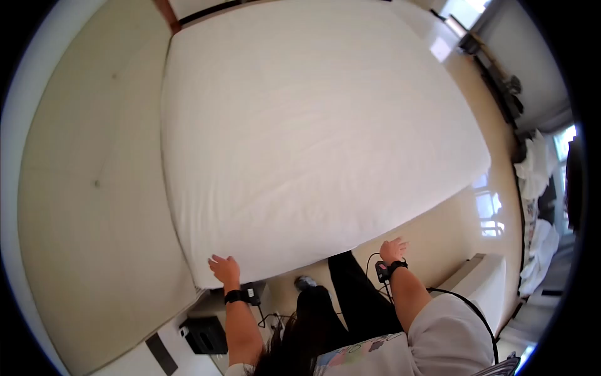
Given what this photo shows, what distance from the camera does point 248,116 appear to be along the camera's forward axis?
84.7 cm

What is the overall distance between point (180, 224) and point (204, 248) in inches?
5.57

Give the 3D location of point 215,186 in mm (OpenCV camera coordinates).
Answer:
(-286, 5, 723)

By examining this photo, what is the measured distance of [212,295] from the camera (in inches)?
40.56

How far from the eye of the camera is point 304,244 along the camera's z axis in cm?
70.0

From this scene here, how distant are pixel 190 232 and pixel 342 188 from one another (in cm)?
63.3

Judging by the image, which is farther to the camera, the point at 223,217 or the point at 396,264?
the point at 223,217

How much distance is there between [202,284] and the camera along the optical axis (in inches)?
27.15

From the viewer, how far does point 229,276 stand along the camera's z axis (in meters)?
0.529

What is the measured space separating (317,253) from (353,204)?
9.35 inches

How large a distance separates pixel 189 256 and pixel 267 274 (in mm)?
330

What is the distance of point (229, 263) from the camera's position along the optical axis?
57.2 centimetres

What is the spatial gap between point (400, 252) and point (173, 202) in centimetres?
92.6

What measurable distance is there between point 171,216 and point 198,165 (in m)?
0.247

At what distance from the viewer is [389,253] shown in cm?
56.1

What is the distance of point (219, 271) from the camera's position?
1.825 ft

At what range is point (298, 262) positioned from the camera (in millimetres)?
688

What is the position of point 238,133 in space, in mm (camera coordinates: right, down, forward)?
(-221, -232, 811)

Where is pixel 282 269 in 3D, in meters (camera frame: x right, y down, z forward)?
(-0.023, 0.322, 0.685)
